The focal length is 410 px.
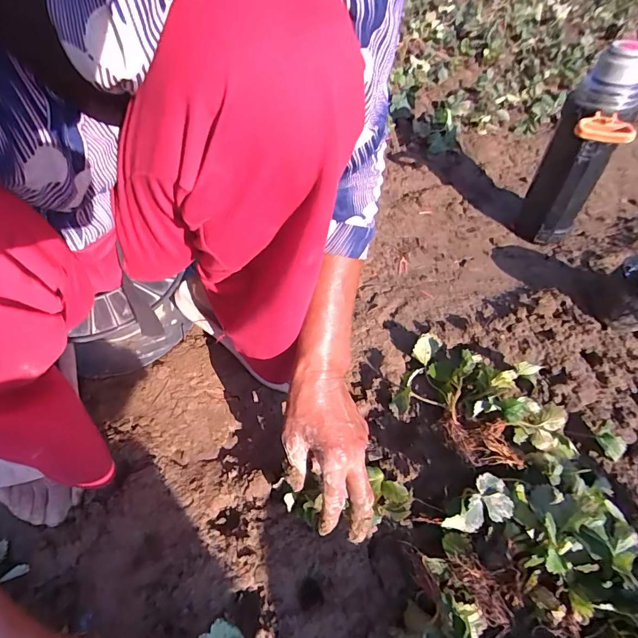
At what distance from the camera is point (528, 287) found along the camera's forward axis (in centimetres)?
67.3

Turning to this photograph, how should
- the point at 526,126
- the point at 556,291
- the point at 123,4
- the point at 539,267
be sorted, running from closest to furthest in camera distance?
1. the point at 123,4
2. the point at 556,291
3. the point at 539,267
4. the point at 526,126

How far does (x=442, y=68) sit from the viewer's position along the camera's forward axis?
1.037 meters

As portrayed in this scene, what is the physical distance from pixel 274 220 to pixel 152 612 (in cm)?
39.0

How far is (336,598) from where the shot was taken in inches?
15.20

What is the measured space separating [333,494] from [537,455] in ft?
0.817

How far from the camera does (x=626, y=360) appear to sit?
0.600 meters

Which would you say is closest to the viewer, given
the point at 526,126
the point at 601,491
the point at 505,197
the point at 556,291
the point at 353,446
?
the point at 353,446

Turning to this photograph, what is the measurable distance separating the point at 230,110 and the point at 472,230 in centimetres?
66.6

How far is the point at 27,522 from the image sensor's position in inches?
15.81

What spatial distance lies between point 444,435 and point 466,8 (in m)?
1.313

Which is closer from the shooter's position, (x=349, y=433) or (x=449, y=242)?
(x=349, y=433)

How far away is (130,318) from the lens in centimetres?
50.0

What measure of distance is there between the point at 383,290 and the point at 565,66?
0.870m

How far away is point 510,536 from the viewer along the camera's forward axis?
39.4 centimetres

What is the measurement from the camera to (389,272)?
69.6 centimetres

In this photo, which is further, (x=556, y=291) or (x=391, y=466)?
(x=556, y=291)

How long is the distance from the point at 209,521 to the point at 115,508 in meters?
0.101

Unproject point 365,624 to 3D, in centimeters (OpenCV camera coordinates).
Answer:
(4.4, 29.4, 37.5)

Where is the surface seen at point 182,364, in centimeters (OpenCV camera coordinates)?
(-19.2, 6.5, 55.0)

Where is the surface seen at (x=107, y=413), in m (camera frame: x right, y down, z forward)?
(-0.281, 0.126, 0.513)

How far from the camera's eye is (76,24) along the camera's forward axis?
0.185m

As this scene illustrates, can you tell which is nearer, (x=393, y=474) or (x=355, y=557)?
(x=355, y=557)
